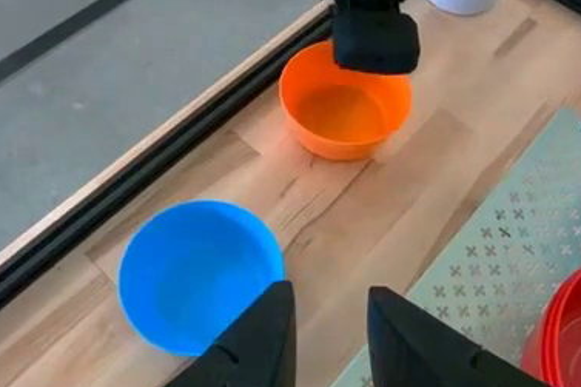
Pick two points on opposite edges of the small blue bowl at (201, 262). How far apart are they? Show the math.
Physical span ≈ 12.0 cm
Edges: (132, 326), (253, 214)
Span in the image = √((253 - 132)² + (326 - 214)²) = 165 px
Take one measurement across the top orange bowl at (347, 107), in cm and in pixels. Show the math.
Physical span ≈ 11.5 cm
Edges: (280, 80), (395, 130)
Span in the image = √((395 - 280)² + (130 - 80)²) = 125 px
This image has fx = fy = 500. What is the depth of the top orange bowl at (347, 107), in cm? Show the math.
Depth = focal length × physical span / span in the image = 500 × 11.5 / 125 = 46.0 cm
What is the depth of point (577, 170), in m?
0.312
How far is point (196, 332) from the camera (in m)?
0.384
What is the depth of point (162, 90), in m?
1.581
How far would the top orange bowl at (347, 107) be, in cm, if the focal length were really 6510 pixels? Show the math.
Depth = focal length × physical span / span in the image = 6510 × 11.5 / 125 = 598.9 cm
